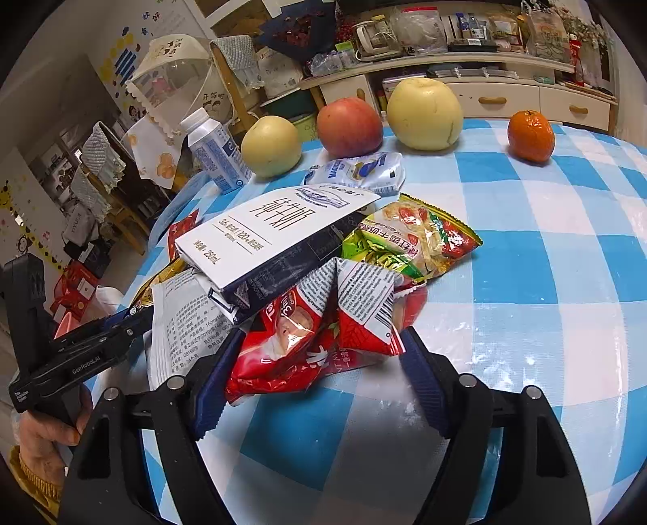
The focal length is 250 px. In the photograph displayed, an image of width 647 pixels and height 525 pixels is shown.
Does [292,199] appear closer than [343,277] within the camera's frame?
No

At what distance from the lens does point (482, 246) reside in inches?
5.38

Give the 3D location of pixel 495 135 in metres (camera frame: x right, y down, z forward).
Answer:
(0.191, -0.148, 0.202)

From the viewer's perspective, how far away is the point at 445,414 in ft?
0.202

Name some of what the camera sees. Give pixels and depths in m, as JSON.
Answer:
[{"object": "milk carton", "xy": [275, 238], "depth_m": 0.120}, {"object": "crinkly red packet", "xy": [311, 335], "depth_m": 0.092}]

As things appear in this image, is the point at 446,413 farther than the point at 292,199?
No

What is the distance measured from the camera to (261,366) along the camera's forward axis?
0.293 ft

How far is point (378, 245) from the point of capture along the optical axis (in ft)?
0.423

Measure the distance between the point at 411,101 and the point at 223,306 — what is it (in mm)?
227

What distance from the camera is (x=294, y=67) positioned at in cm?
105.0

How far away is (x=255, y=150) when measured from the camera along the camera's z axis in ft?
0.895

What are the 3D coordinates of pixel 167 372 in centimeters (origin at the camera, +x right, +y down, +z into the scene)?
(-9.6, 6.4, 11.8)

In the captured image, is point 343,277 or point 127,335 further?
point 127,335

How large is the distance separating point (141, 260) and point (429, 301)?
7.118ft

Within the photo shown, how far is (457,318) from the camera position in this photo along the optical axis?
4.64 inches

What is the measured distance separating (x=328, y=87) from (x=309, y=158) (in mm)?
1014

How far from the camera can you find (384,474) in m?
0.083

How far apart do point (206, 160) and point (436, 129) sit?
292 millimetres
